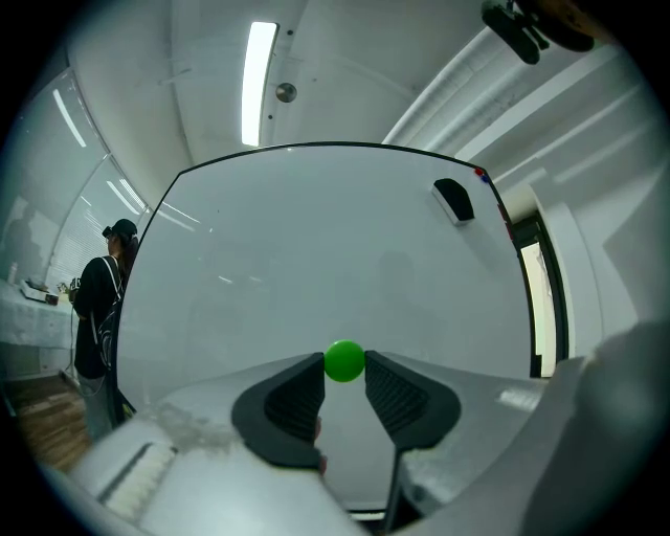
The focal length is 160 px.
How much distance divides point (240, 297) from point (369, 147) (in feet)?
1.653

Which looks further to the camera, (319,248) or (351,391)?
(319,248)

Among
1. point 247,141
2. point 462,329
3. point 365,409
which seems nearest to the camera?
point 365,409

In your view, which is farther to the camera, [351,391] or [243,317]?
[243,317]

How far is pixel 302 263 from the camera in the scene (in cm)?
27.4

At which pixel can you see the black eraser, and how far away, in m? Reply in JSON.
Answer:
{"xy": [453, 201], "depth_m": 0.277}

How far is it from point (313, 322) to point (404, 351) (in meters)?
0.150

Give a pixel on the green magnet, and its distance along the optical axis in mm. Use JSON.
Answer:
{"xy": [343, 361], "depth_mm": 100}

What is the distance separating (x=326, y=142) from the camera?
40.1 centimetres

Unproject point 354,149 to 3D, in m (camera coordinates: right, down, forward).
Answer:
(0.050, -0.345, 0.383)

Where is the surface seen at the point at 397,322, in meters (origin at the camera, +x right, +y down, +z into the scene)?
(0.096, 0.083, 0.234)

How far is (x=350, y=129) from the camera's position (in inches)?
58.06

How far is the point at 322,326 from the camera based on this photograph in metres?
0.238

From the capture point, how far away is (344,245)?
0.282 m

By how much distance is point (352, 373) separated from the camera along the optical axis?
99mm

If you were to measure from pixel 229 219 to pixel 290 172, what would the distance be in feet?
0.627

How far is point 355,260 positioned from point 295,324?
146 millimetres

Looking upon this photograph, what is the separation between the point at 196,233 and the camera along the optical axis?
0.315m

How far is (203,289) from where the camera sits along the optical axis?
26.7 cm
